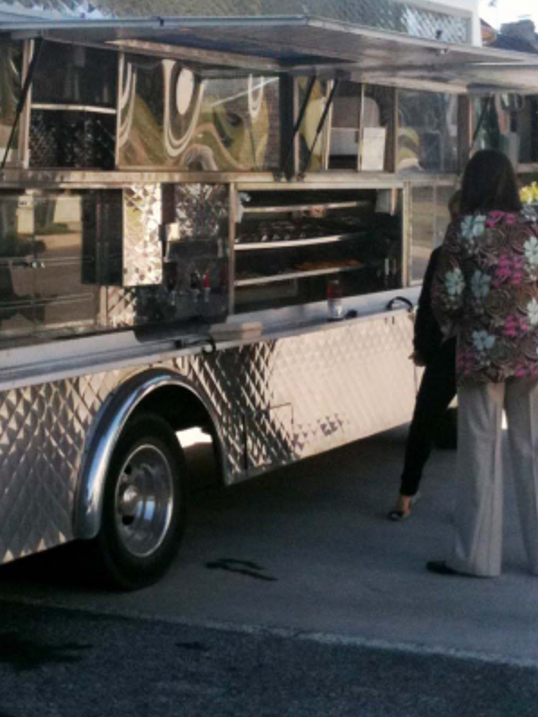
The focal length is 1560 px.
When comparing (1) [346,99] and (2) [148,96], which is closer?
(2) [148,96]

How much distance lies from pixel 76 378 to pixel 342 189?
9.70 ft

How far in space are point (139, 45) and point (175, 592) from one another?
90.4 inches

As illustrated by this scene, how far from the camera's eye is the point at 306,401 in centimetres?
777

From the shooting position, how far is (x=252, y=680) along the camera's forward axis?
547 cm

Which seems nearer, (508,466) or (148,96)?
(148,96)

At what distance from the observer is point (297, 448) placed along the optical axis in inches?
302

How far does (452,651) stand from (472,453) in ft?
3.91

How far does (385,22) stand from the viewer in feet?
28.6

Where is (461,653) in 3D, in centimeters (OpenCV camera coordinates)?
(71, 108, 578)

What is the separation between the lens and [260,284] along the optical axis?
7.69m

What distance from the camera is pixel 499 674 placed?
18.1 ft

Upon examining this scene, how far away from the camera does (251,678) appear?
5.49m

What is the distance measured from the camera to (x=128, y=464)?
6.42m

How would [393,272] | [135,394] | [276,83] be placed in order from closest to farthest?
[135,394], [276,83], [393,272]

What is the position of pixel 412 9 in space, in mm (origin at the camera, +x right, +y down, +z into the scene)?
(840, -2039, 9131)

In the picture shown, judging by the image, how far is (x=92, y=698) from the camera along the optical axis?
526 cm

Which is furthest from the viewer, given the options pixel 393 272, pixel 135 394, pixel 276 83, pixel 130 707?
pixel 393 272

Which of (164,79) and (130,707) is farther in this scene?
(164,79)

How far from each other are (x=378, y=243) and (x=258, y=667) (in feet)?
12.9

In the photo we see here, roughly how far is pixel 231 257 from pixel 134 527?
1.36 meters

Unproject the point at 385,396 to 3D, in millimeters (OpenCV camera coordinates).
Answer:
(654, 211, 8776)

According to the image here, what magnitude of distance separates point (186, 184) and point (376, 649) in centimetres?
223
